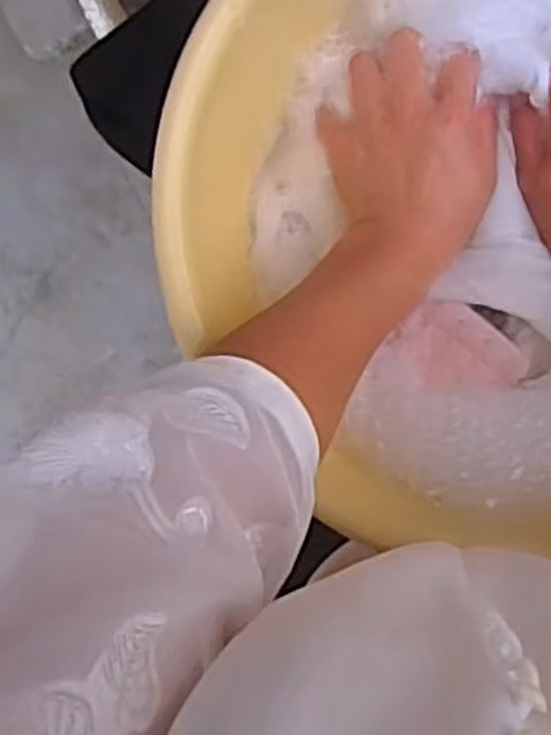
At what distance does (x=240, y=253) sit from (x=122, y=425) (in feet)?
0.732

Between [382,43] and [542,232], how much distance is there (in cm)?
14.8

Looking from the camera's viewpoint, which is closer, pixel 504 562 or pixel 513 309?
pixel 504 562

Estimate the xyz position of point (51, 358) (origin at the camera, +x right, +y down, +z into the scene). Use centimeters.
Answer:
(-38.1, -1.9, 158.6)

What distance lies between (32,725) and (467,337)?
35.9 cm

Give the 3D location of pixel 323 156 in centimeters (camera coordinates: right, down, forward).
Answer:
(3.0, -13.0, 55.4)

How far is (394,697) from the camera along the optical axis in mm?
254

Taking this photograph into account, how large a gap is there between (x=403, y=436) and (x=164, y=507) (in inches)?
7.89

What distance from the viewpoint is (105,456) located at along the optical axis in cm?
34.7

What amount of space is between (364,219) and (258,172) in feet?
0.313

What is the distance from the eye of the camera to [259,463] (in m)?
0.372

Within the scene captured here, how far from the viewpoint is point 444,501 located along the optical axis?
0.503m

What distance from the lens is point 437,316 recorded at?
53.9cm

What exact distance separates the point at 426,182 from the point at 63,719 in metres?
0.356

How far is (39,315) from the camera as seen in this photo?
156.9cm

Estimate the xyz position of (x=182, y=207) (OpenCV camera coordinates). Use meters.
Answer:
(-0.049, -0.086, 0.488)

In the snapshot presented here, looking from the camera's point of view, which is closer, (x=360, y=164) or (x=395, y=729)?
(x=395, y=729)

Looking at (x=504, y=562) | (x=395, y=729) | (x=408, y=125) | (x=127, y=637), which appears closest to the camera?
(x=395, y=729)

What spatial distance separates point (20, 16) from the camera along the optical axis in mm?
1458

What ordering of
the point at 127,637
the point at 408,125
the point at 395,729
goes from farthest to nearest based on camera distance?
the point at 408,125
the point at 127,637
the point at 395,729

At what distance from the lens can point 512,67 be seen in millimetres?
514

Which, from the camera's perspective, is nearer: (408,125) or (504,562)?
(504,562)

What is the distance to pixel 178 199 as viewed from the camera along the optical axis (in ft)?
1.596
